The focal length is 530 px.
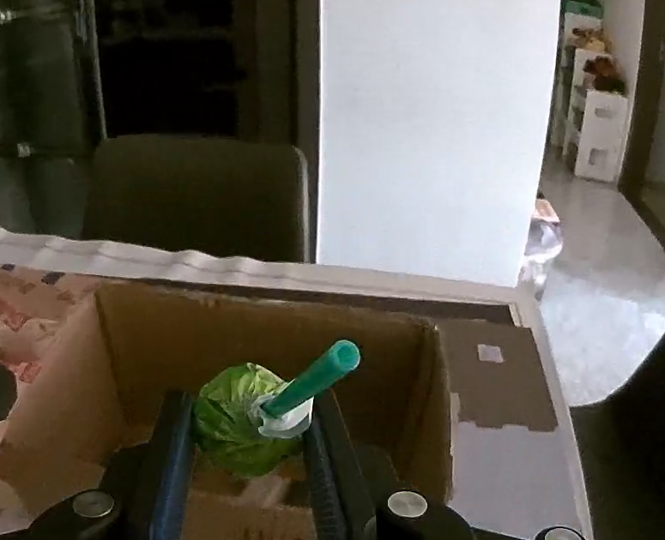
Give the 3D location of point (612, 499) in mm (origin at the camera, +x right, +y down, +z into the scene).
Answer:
(398, 311, 609)

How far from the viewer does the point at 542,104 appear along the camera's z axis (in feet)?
4.097

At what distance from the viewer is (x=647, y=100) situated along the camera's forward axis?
2873 millimetres

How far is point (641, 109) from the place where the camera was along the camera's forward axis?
9.554ft

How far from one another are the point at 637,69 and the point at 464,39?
2.418m

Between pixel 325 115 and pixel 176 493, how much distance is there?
1.338 meters

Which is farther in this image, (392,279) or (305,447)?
(392,279)

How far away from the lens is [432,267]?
1.529 meters

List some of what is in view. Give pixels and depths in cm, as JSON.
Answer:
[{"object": "green-wrapped lollipop", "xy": [240, 417], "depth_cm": 10.6}]

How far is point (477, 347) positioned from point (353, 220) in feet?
3.170

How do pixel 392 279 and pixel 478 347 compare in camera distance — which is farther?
pixel 392 279

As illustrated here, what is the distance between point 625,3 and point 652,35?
0.366 meters

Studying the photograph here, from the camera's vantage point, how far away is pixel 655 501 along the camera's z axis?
1.927 ft

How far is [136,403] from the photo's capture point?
0.392 meters

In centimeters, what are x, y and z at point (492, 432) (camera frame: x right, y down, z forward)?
(14.6, 14.3, 44.4)

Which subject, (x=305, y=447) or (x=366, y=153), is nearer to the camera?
(x=305, y=447)

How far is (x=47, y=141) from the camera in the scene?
1.659 metres

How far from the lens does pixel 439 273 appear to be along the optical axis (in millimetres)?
1532
